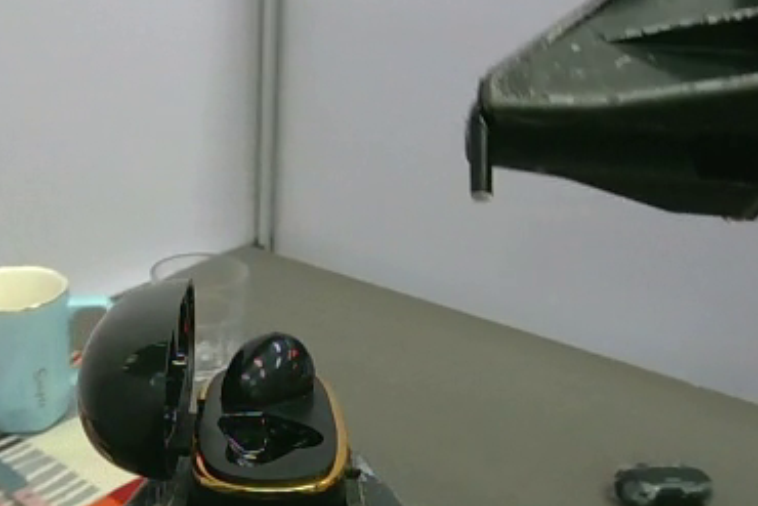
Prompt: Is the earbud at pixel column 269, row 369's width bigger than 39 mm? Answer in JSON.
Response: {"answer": false}

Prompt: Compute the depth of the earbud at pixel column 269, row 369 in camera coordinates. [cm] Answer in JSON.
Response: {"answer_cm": 13.2}

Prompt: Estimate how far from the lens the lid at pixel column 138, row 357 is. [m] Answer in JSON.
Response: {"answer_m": 0.107}

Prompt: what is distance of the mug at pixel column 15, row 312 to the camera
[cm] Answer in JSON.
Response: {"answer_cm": 54.9}

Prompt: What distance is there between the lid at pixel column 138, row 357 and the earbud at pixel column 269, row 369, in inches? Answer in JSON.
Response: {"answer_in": 1.2}

